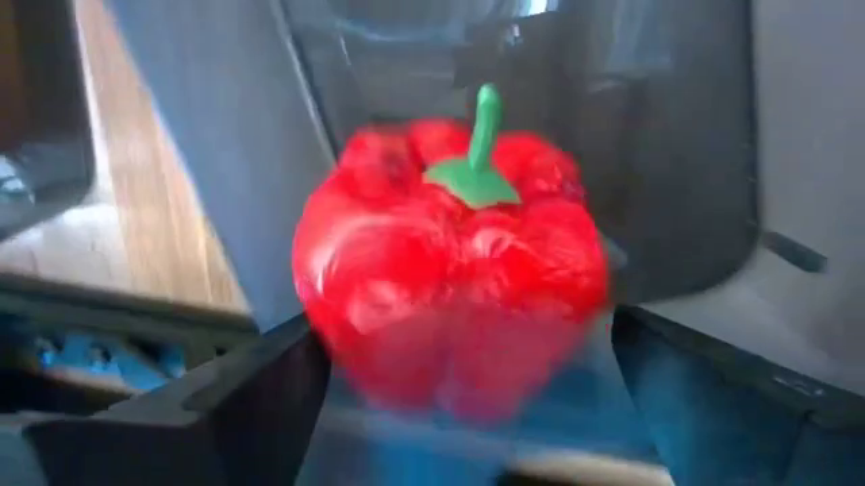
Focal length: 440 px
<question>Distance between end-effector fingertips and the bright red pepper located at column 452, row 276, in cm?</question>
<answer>3.2</answer>
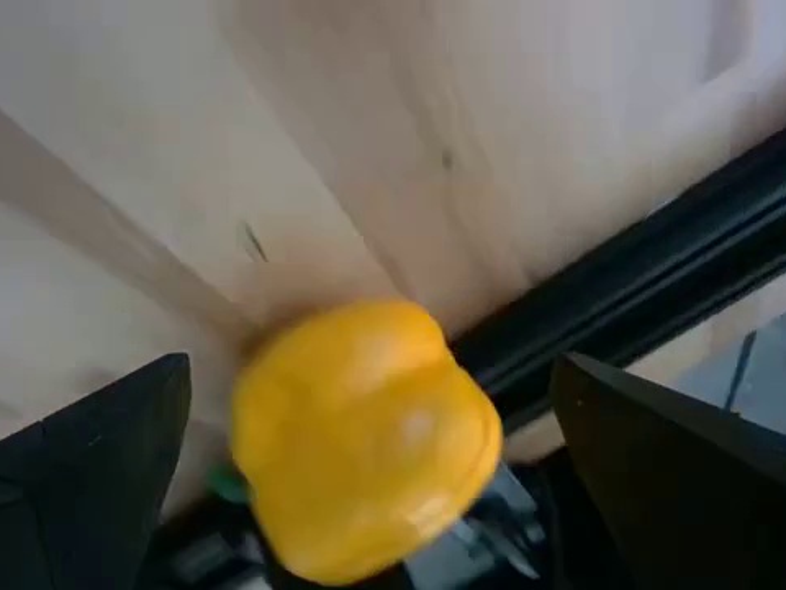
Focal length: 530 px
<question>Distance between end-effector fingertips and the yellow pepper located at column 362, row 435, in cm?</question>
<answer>4.3</answer>
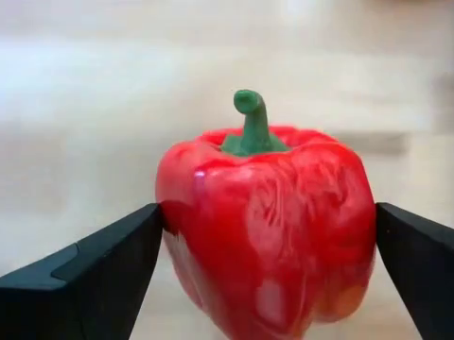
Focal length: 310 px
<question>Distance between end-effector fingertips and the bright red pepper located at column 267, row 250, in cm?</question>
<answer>2.7</answer>
